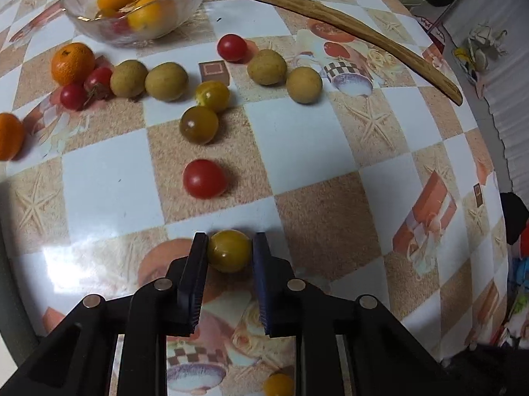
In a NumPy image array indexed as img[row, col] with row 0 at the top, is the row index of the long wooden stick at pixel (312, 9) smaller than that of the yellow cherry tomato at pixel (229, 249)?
yes
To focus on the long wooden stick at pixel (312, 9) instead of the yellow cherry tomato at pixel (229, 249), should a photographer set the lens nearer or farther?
farther
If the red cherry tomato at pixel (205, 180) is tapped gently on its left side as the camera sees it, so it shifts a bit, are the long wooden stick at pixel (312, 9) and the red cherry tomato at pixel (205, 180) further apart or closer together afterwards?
closer together
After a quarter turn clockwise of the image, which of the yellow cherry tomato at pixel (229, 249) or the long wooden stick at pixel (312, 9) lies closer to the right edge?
the long wooden stick
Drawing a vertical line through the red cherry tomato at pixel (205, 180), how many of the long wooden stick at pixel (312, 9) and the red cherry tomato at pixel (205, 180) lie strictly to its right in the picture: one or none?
one
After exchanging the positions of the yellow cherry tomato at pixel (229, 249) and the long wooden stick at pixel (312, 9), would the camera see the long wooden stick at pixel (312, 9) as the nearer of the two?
yes
